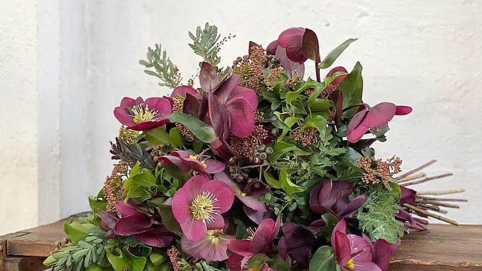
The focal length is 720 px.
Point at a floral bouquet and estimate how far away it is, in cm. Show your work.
Pixel: (252, 201)
Endpoints: (45, 263), (429, 162)
Apparent span = sqrt((429 - 45)**2 + (263 - 162)**2) = 397 px
True span ~ 41.8 cm
Depth = focal length * true span / apparent span = 720 * 41.8 / 397 = 75.8 cm
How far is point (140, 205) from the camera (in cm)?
77.5
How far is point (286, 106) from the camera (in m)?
0.775
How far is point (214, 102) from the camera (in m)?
0.729
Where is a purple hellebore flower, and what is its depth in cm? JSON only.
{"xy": [247, 252], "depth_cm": 69.4}
